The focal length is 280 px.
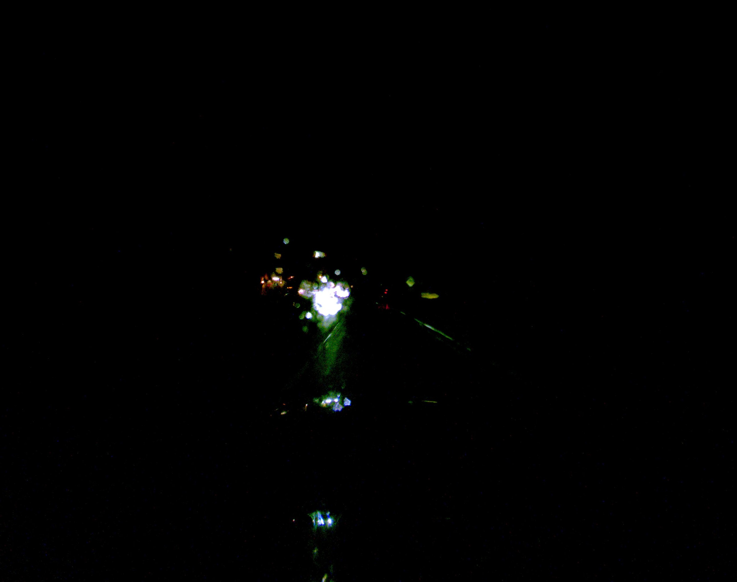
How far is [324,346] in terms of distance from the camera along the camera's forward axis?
7737 millimetres

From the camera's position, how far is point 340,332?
1057 centimetres

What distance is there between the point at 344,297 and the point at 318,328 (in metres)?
66.0

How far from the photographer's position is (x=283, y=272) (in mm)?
69055

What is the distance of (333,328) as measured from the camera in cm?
1138

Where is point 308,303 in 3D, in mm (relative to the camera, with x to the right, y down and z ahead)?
(-7686, 1614, 32616)

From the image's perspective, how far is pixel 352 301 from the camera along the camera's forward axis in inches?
3047

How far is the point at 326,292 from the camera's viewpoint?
198 feet

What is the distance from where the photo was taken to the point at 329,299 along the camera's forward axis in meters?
60.3

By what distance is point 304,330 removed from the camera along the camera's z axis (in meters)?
11.2

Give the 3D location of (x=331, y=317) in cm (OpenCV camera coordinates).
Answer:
(-263, 171, 1740)

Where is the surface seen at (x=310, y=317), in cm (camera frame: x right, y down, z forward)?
(-384, 170, 1677)

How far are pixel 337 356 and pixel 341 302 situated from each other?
70560 millimetres

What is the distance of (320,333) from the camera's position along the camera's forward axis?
10.3 m
